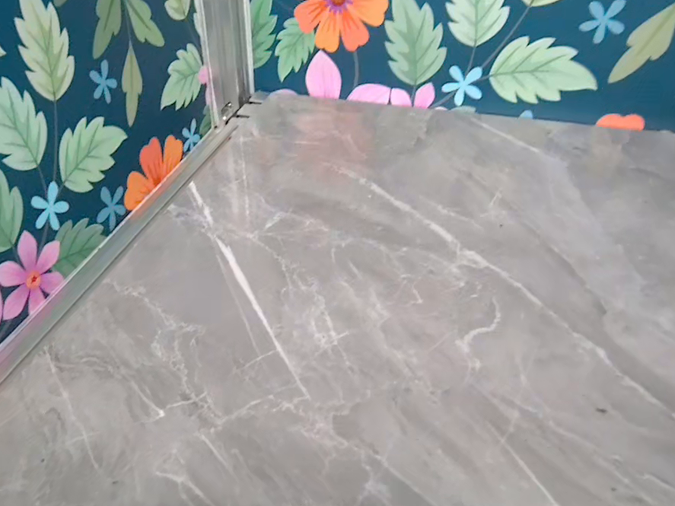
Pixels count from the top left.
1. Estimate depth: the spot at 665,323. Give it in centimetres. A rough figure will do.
The camera is 28 centimetres from the spot at 665,323.
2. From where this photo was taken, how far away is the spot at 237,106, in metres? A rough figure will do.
0.54 metres, roughly.
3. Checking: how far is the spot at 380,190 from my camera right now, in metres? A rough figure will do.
That's 0.37 metres.
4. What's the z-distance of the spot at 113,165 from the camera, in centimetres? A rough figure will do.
Approximately 41 centimetres.
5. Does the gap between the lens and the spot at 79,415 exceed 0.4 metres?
No
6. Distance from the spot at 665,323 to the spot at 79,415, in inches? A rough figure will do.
Approximately 11 inches.
